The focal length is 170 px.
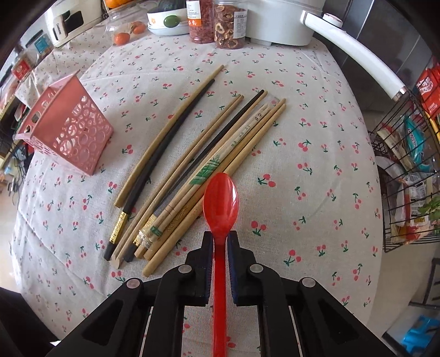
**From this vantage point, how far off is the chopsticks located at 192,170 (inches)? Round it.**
6

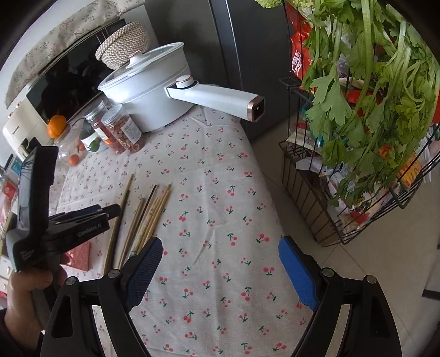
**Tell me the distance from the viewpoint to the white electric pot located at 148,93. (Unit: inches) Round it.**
11

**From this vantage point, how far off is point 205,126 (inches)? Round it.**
14

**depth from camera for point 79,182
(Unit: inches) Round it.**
14

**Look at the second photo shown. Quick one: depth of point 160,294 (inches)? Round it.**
8

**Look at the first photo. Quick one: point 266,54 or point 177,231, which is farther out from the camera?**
point 266,54

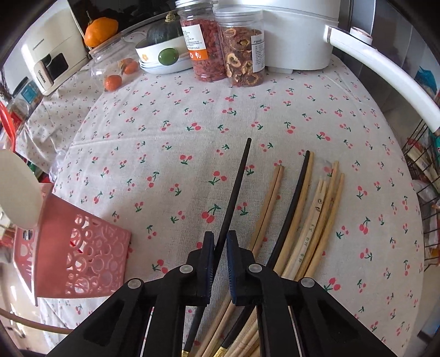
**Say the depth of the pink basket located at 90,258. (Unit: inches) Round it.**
4

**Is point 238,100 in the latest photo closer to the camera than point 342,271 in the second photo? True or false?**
True.

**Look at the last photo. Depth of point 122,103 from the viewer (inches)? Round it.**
9

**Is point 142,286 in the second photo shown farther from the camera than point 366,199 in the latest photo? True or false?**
False.

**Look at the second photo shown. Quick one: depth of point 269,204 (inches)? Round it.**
10

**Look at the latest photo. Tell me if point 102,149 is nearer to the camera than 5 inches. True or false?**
False.

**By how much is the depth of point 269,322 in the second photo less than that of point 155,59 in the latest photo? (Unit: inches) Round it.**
2

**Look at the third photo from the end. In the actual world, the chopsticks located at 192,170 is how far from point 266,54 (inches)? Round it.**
10

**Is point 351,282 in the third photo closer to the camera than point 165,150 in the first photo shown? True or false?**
True.

